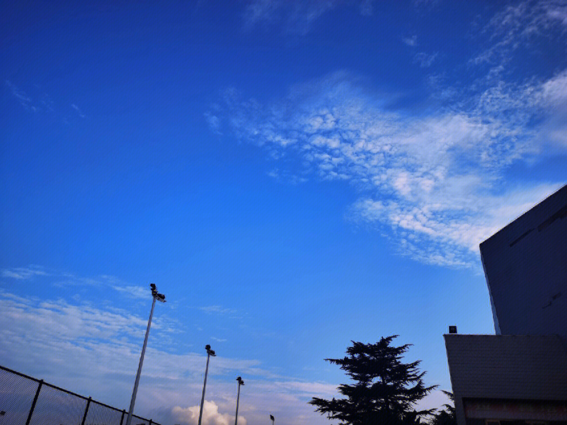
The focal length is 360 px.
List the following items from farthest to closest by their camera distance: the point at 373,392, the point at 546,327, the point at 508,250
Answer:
the point at 373,392 → the point at 508,250 → the point at 546,327

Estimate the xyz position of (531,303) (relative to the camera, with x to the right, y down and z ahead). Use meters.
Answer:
(18.71, 6.91, 27.07)

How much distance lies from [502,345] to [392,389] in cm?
1627

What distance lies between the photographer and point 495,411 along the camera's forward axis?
68.6 feet

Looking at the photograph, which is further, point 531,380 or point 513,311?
point 513,311

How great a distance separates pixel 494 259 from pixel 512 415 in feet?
48.9

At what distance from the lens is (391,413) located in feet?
107

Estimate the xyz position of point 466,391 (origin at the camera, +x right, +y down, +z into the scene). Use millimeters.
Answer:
(11048, 10757, 21571)

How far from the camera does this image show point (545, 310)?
25418 mm

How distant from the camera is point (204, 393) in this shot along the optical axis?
30.5m

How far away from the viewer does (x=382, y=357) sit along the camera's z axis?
38790mm

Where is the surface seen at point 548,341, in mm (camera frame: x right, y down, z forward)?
(17225, 8403, 23293)

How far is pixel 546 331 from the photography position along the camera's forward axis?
24872 mm

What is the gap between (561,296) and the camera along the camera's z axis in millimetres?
23981

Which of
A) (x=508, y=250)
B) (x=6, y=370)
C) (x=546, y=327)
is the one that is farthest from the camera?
(x=508, y=250)

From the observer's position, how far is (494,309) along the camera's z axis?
1301 inches

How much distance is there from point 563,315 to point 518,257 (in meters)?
6.51

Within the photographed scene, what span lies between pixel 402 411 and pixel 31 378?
3347 centimetres

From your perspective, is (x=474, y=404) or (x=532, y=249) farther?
(x=532, y=249)

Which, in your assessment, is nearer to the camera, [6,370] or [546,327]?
[6,370]

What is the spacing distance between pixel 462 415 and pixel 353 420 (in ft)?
57.4

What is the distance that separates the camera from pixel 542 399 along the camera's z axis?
20823 millimetres

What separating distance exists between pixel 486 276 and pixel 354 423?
62.3 ft
